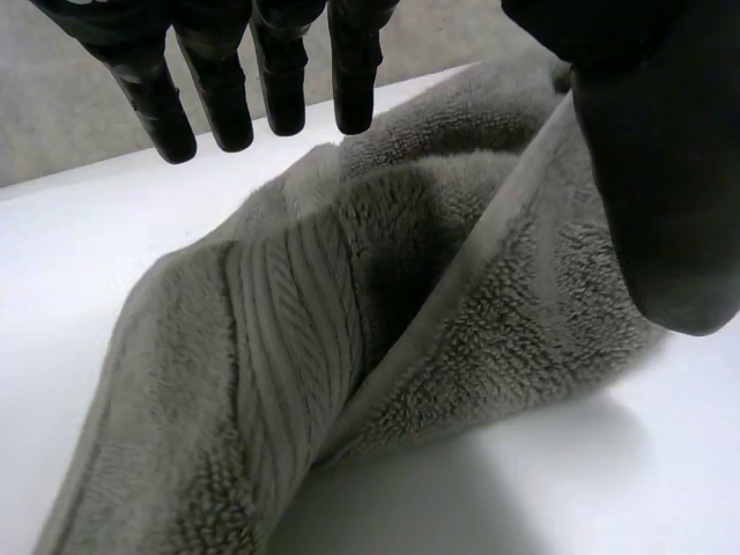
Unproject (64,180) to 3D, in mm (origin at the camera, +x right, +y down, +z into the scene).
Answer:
(-358, -117, 525)

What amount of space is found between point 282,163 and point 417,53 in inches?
12.51

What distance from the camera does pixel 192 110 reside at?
606 millimetres

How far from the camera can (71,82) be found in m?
0.558

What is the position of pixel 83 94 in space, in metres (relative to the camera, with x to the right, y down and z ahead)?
(-0.362, -0.236, 0.567)

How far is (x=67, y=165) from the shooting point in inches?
23.58

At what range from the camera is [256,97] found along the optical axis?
2.024 ft

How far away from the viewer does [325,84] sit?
2.087ft

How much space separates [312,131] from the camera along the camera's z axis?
21.13 inches

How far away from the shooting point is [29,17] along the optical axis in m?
0.519

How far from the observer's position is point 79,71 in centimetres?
55.4

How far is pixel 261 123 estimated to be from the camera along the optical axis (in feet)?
1.941

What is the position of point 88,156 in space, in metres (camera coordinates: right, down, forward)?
(-0.377, -0.167, 0.600)
